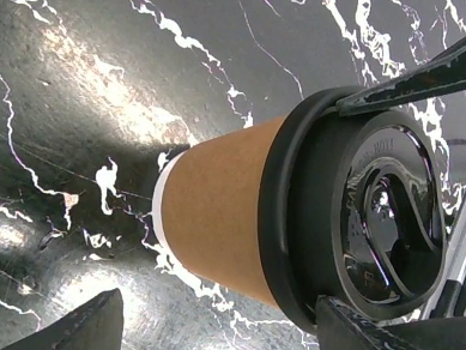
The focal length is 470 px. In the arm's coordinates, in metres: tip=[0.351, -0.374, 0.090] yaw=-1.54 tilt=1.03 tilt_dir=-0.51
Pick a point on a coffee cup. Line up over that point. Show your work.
Coffee cup: pixel (224, 223)
Going straight down, the gripper lands at: (112, 282)
Error right in the picture ≈ 0.012 m
Error up in the picture ≈ 0.027 m
Picture right, in the arm's axes = (cos(yaw), sin(yaw)) = (cos(-1.54), sin(-1.54)) = (0.031, -1.000)
Picture up, in the arm's axes = (-sin(yaw), cos(yaw)) = (1.000, 0.031)
Move = error right * picture right + error up * picture up = 0.012 * (0.031, -1.000) + 0.027 * (1.000, 0.031) = (0.027, -0.011) m
Goal = tip + move = (0.351, -0.374) + (0.027, -0.011) = (0.378, -0.385) m
Distance to move = sqrt(0.027^2 + (-0.011)^2) = 0.029 m
Already lined up (within 0.02 m)? 0.029 >= 0.02, so no
